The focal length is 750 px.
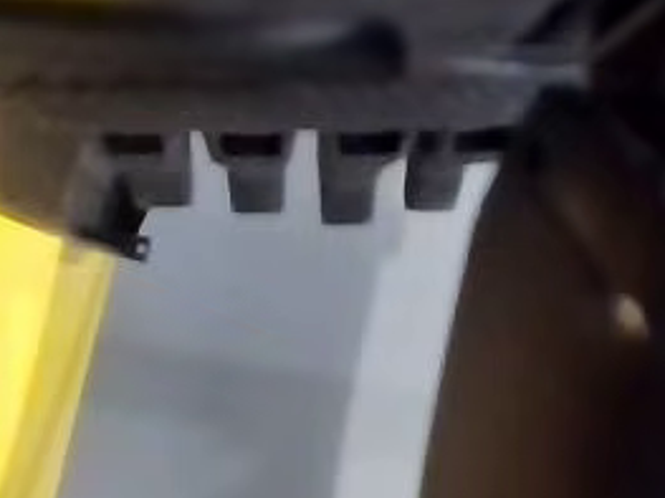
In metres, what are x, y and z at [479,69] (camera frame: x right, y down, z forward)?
(0.011, -0.013, 0.055)

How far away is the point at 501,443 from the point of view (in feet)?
0.192

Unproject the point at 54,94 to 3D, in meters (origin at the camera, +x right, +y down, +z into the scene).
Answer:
(-0.023, -0.012, 0.061)

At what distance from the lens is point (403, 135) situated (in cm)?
9.0

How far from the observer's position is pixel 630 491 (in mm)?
49

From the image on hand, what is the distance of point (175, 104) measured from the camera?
0.205 ft

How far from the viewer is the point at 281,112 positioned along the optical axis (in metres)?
0.063

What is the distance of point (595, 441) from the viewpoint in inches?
2.00

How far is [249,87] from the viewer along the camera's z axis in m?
0.058

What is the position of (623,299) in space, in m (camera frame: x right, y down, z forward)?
(0.019, 0.003, 0.049)

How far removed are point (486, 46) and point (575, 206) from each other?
0.042ft

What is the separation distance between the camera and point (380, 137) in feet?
0.294

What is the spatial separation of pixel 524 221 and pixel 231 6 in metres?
0.027

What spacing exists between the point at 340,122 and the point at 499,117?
13 mm

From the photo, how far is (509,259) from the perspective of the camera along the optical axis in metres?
0.059
